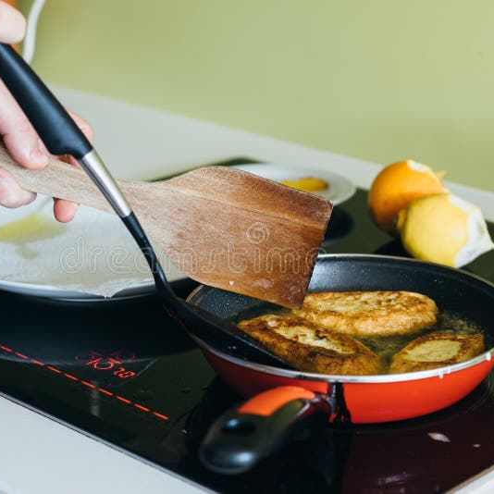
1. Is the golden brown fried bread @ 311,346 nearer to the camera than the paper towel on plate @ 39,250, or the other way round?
golden brown fried bread
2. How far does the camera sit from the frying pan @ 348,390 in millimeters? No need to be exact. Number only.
852
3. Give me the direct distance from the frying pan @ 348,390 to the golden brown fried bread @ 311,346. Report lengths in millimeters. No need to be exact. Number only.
88
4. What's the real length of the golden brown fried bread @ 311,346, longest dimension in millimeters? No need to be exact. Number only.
98
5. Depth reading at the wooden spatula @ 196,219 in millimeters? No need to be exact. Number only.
993
